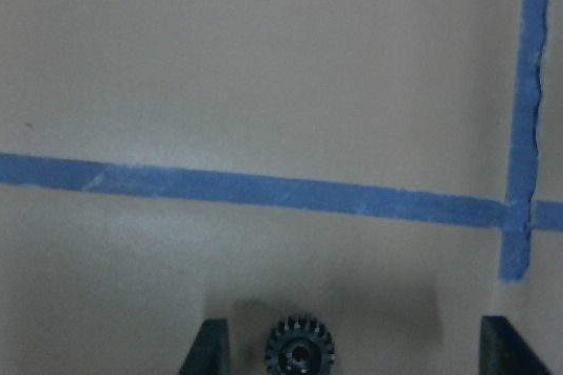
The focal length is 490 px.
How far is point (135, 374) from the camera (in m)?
0.159
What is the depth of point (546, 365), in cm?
11.8
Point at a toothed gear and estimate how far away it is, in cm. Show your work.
Location: (298, 349)
Endpoints: (266, 354), (334, 354)
Size in pixels = 334 − 266 = 68 px
Actual size ≈ 2.2 cm
Depth = focal length × actual size / size in pixels = 490 × 2.2 / 68 = 15.9 cm
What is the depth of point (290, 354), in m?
0.154
